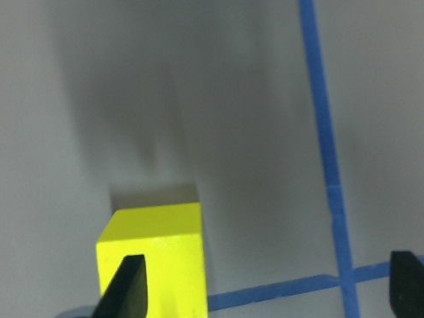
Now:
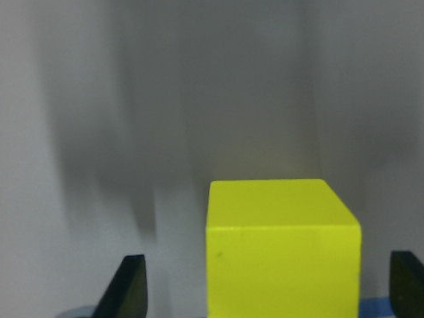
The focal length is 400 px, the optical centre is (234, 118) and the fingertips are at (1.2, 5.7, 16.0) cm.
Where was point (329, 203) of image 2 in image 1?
[189, 220]
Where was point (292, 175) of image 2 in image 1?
[177, 201]
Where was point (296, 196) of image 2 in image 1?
[170, 217]
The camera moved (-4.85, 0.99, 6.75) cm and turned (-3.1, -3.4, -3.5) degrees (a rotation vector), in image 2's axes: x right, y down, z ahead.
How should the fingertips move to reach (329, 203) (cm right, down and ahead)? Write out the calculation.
In image 1: (189, 220)
Lens distortion: small
Corrected for the turn = (189, 220) rotated by (3.1, 3.4, 3.5) degrees = (208, 195)
Shift in x = 208 - 329 = -121 px
Pixels from centre = 208 - 234 = -26 px
Depth = (focal length * move right - pixels from centre * move ahead) / shift = (400 * (-4.85) - (-26) * 6.75) / (-121) = (-1940 - (-175.5)) / (-121) = -1764.5 / (-121) = 14.6 cm
Right of the camera = (x - centre x) * depth / focal length = (329 - 234) * 14.6 / 400 = 3.5 cm
Down from the camera = (y - centre y) * depth / focal length = (203 - 118) * 14.6 / 400 = 3.1 cm
From the fingertips = (right, down, depth) - fingertips = (3.5, 3.1, 14.6) - (1.2, 5.7, 16.0) = (2.3, -2.6, -1.4) cm
Is that point where the fingertips would close? no
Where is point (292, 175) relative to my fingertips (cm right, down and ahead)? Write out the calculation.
In image 1: (177, 201)
Lens distortion: small
Corrected for the turn = (177, 201) rotated by (3.1, 3.4, 3.5) degrees = (197, 175)
Shift in x = 197 - 292 = -95 px
Pixels from centre = 197 - 234 = -37 px
Depth = (focal length * move right - pixels from centre * move ahead) / shift = (400 * (-4.85) - (-37) * 6.75) / (-95) = (-1940 - (-249.75)) / (-95) = -1690.25 / (-95) = 17.8 cm
Right of the camera = (x - centre x) * depth / focal length = (292 - 234) * 17.8 / 400 = 2.6 cm
Down from the camera = (y - centre y) * depth / focal length = (175 - 118) * 17.8 / 400 = 2.5 cm
From the fingertips = (right, down, depth) - fingertips = (2.6, 2.5, 17.8) - (1.2, 5.7, 16.0) = (1.4, -3.2, 1.8) cm
Is that point where the fingertips would close? no
